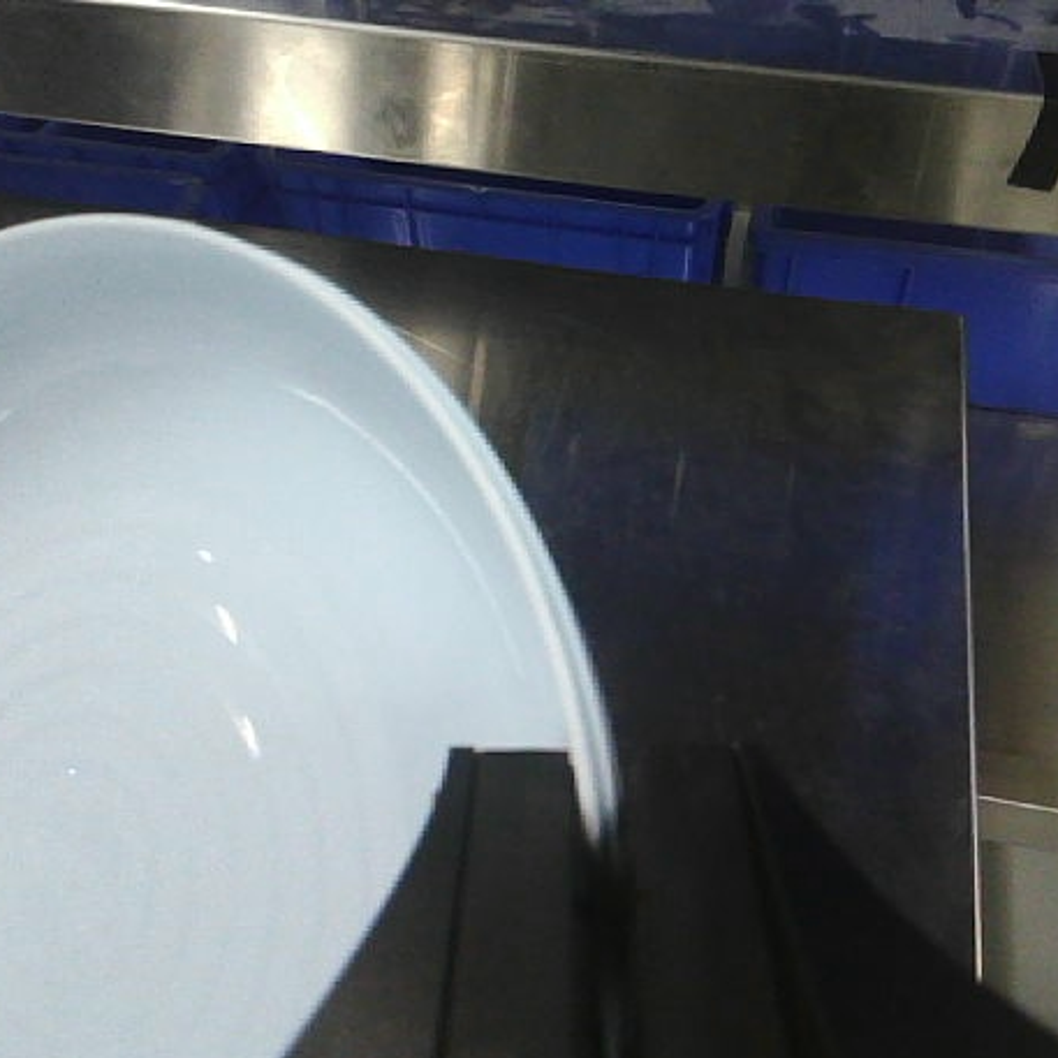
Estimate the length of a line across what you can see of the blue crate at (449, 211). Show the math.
Real size ≈ 42.6 cm
Endpoints: (265, 189), (720, 244)
Size in pixels = √((720 - 265)² + (244 - 189)²) = 458 px
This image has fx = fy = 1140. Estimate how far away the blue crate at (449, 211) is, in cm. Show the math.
Distance from the camera = focal length × real size / size in pixels = 1140 × 42.6 / 458 = 106.0 cm
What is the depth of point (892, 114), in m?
0.436
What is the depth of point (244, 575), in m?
0.176
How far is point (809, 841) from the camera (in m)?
0.096
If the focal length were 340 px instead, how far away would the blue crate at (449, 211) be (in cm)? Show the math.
Distance from the camera = focal length × real size / size in pixels = 340 × 42.6 / 458 = 31.6 cm
